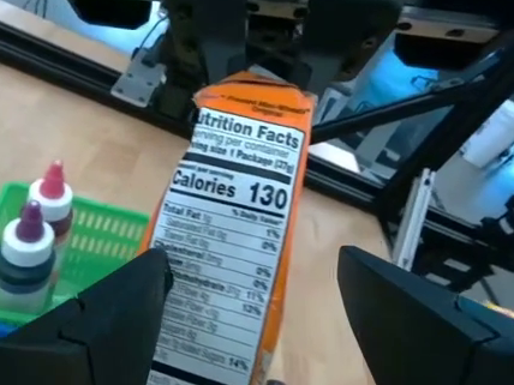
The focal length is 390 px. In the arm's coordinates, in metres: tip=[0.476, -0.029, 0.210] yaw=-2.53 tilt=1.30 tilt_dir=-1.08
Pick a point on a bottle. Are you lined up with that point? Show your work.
Bottle: at (25, 253)
Going straight down, the gripper lands at: (248, 259)
Gap right in the image ≈ -0.075 m
Gap up in the image ≈ 0.074 m
Image right, in the arm's axes = (cos(yaw), sin(yaw)) = (cos(-2.53), sin(-2.53)) = (-0.819, -0.574)
Image up, in the arm's axes = (-sin(yaw), cos(yaw)) = (0.574, -0.819)
Move = gap right × image right + gap up × image up = -0.075 × (-0.819, -0.574) + 0.074 × (0.574, -0.819) = (0.104, -0.018) m
Goal = tip + move = (0.476, -0.029) + (0.104, -0.018) = (0.580, -0.047) m
Length of the move = √(0.104² + (-0.018)²) = 0.106 m
Lined up (within 0.02 m)? 0.106 ≥ 0.02, so no
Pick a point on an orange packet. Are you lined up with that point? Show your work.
Orange packet: at (221, 226)
Going straight down, the gripper lands at: (248, 259)
Gap right in the image ≈ -0.011 m
Gap up in the image ≈ 0.004 m
Image right, in the arm's axes = (cos(yaw), sin(yaw)) = (cos(-2.53), sin(-2.53)) = (-0.819, -0.574)
Image up, in the arm's axes = (-sin(yaw), cos(yaw)) = (0.574, -0.819)
Move = gap right × image right + gap up × image up = -0.011 × (-0.819, -0.574) + 0.004 × (0.574, -0.819) = (0.011, 0.003) m
Goal = tip + move = (0.476, -0.029) + (0.011, 0.003) = (0.487, -0.026) m
Length of the move = √(0.011² + 0.003²) = 0.011 m
Lined up (within 0.02 m)? 0.011 < 0.02, so yes
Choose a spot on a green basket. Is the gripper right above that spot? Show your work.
Green basket: at (108, 228)
Going straight down, the gripper lands at: (248, 259)
Gap right in the image ≈ -0.035 m
Gap up in the image ≈ 0.166 m
Image right, in the arm's axes = (cos(yaw), sin(yaw)) = (cos(-2.53), sin(-2.53)) = (-0.819, -0.574)
Image up, in the arm's axes = (-sin(yaw), cos(yaw)) = (0.574, -0.819)
Move = gap right × image right + gap up × image up = -0.035 × (-0.819, -0.574) + 0.166 × (0.574, -0.819) = (0.124, -0.116) m
Goal = tip + move = (0.476, -0.029) + (0.124, -0.116) = (0.600, -0.145) m
Length of the move = √(0.124² + (-0.116)²) = 0.170 m
Lined up (within 0.02 m)? 0.170 ≥ 0.02, so no
